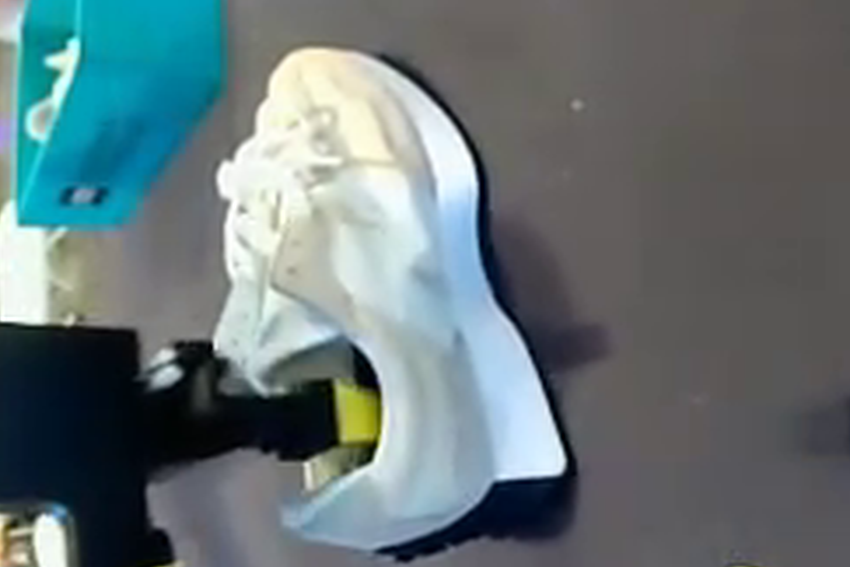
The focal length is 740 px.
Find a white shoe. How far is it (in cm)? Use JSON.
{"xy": [334, 257], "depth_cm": 31.3}
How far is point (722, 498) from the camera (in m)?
0.274
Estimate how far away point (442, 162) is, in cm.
35.4
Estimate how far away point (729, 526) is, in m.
0.272
